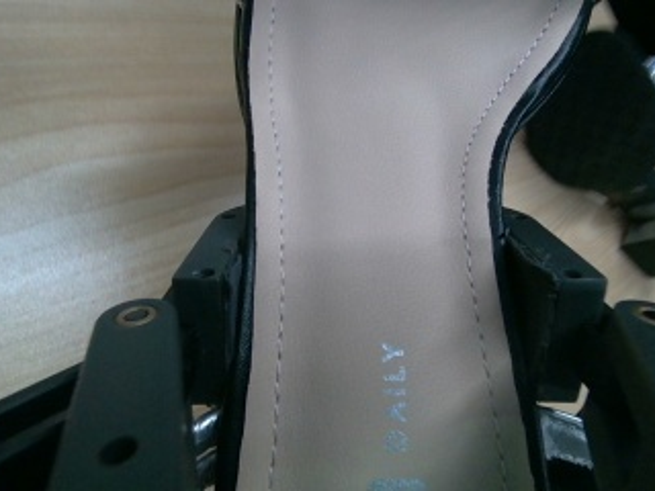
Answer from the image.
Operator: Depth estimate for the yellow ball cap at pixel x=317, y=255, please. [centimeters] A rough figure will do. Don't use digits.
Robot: can't see any yellow ball cap
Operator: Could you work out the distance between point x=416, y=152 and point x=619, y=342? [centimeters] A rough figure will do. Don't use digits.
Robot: five centimetres
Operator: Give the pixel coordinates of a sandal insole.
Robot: x=373, y=205
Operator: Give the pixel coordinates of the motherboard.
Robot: not visible
